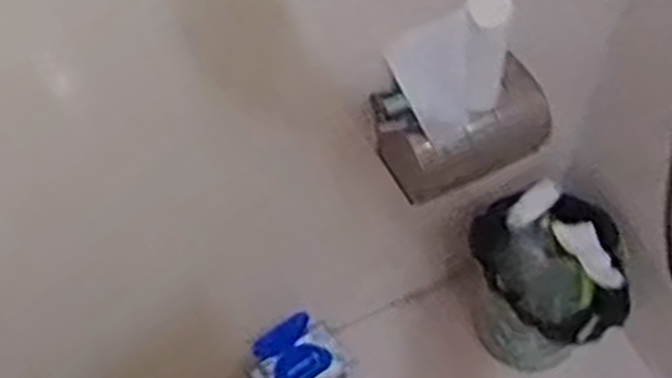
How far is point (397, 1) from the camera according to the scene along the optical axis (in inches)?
43.60

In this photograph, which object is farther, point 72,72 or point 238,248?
point 238,248

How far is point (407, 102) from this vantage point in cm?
116.9

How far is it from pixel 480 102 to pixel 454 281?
516 mm

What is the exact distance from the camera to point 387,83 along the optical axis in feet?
3.849

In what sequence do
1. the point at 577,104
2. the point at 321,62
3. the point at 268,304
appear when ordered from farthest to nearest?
the point at 268,304 > the point at 577,104 > the point at 321,62

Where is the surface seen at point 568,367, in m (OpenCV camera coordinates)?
(0.363, 0.279, 1.446)

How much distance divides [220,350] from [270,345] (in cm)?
8.7

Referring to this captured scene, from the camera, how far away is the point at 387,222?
152.4 centimetres

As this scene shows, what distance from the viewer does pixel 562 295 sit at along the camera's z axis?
140.8 cm

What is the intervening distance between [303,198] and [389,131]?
0.320 metres

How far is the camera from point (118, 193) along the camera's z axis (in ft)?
4.475

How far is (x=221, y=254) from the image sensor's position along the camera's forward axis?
1460 millimetres

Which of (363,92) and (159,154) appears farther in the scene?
(159,154)

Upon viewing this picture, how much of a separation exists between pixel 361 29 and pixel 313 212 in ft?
1.388

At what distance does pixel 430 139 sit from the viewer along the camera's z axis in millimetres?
1176

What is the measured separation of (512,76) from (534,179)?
0.305 m

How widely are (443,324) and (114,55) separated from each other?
706 millimetres

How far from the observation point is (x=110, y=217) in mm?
1369

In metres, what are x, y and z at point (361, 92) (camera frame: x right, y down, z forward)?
(0.033, -0.125, 1.201)

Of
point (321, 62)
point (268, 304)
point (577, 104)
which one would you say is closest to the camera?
point (321, 62)

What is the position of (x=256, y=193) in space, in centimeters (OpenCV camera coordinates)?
(-12.3, 0.8, 143.2)

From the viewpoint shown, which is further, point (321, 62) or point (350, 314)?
point (350, 314)
